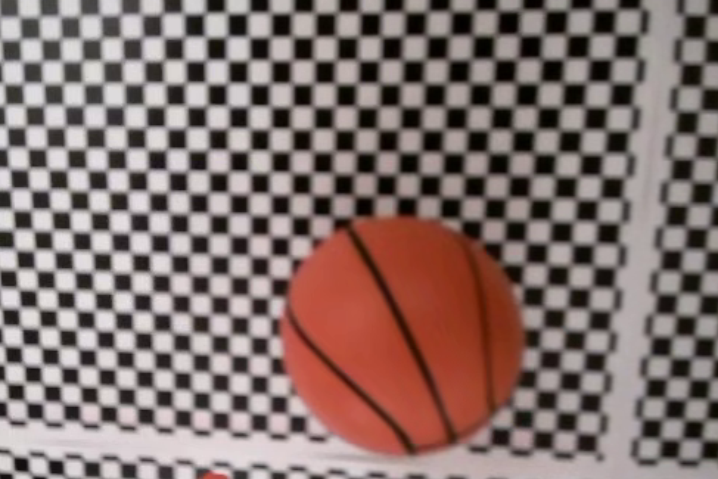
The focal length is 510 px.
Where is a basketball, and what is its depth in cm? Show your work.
Location: (404, 333)
Edges: (282, 336), (522, 336)
Span in the image = 522 − 282 = 240 px
Physical span ≈ 5.6 cm
Distance from the camera = focal length × physical span ÷ span in the image = 510 × 5.6 ÷ 240 = 11.9 cm
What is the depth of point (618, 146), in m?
0.15
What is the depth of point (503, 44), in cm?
14.5
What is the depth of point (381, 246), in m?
0.12
